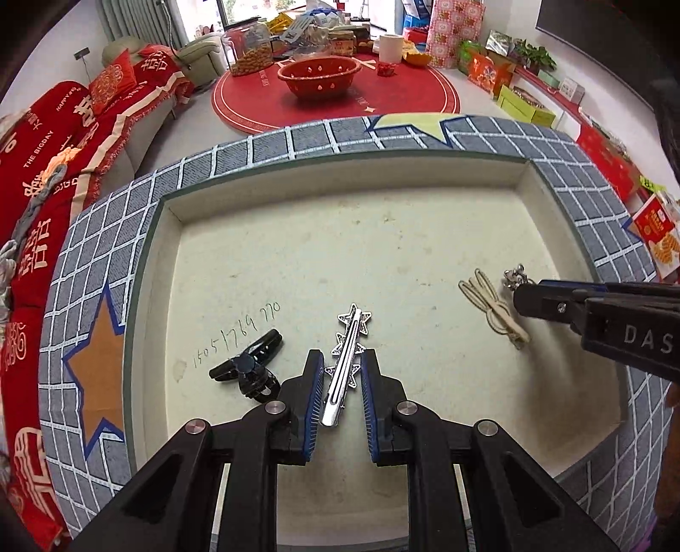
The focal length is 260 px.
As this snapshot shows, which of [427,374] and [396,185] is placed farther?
[396,185]

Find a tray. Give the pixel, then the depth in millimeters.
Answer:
(383, 174), 165 millimeters

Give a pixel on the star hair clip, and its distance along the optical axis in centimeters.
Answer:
[347,365], 12.5 centimeters

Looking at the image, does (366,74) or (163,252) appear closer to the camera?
(163,252)

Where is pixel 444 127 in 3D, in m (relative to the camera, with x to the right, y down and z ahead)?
(0.104, -0.169, 0.218)

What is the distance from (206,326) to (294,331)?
5.6cm

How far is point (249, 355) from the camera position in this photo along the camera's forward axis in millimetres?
118

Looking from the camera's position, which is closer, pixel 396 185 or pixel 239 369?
pixel 239 369

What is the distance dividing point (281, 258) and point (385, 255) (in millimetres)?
63

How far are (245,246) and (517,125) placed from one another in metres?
0.338

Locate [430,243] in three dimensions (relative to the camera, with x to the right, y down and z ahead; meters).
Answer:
(0.055, -0.030, 0.157)

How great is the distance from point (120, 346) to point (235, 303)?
10.9 centimetres

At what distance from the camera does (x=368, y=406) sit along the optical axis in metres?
0.085

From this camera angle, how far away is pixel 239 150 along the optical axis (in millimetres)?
216

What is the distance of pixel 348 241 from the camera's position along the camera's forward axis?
159mm

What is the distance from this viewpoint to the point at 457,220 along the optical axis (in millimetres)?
164

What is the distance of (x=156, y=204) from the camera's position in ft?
0.662

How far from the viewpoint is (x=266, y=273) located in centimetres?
15.3

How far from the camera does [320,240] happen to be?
0.527 ft
